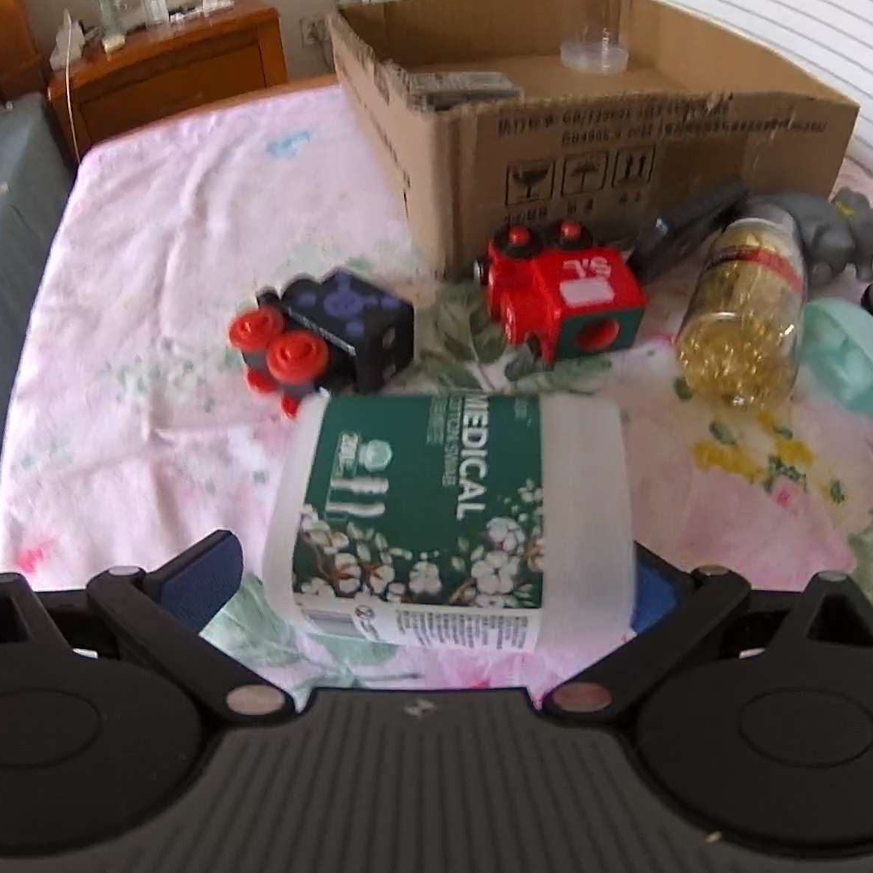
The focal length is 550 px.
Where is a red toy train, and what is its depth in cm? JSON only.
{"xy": [567, 296], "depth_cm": 17.9}
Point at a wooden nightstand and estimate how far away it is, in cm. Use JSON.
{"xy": [224, 54], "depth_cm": 87.7}
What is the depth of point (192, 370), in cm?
20.3
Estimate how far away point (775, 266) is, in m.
0.161
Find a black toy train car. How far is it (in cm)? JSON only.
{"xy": [336, 333], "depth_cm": 17.4}
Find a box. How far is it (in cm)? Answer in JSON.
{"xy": [704, 105], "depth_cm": 18.0}
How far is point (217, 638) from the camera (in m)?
0.143
